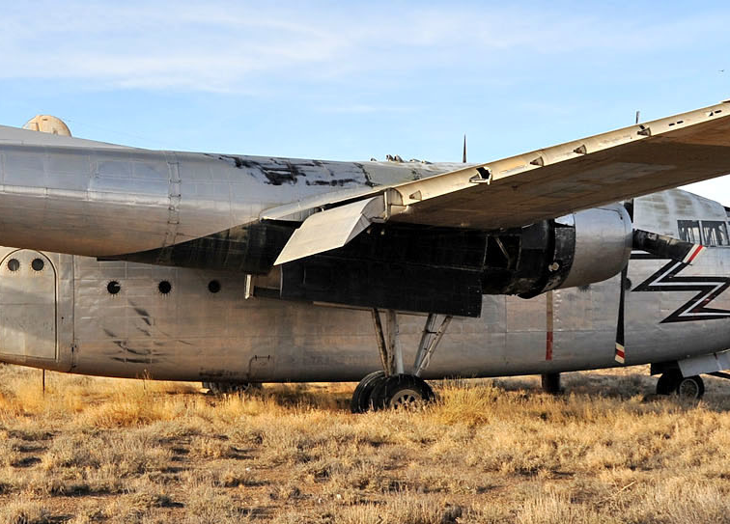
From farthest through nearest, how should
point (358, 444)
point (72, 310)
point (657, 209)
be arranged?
point (657, 209), point (72, 310), point (358, 444)

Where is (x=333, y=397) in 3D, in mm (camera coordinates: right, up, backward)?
(-818, -3118, -21733)

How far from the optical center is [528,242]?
17.3 metres

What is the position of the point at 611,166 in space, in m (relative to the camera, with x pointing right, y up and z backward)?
(3.32, 1.35, -13.73)

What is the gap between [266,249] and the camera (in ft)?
53.2

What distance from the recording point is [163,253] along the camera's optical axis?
1572cm

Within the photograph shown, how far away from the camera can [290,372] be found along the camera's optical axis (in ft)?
59.7

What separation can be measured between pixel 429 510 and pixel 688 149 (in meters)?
6.31

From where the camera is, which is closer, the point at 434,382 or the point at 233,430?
the point at 233,430

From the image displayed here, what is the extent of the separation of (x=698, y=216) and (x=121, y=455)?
555 inches

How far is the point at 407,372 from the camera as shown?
17.9m

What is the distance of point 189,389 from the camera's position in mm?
22425

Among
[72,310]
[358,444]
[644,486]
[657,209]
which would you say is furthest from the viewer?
[657,209]

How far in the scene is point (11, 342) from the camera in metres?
17.0

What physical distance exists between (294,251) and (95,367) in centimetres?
494

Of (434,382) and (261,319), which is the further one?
(434,382)

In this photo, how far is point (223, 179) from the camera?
16022 mm

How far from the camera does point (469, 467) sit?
12659 millimetres

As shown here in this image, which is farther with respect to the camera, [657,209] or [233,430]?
[657,209]

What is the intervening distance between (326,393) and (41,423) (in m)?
8.82

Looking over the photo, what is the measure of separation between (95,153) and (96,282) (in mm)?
3196

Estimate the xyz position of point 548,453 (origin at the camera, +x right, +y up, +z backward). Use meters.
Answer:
(2.42, -2.62, -13.60)

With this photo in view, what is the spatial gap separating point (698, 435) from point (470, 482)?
18.1 ft
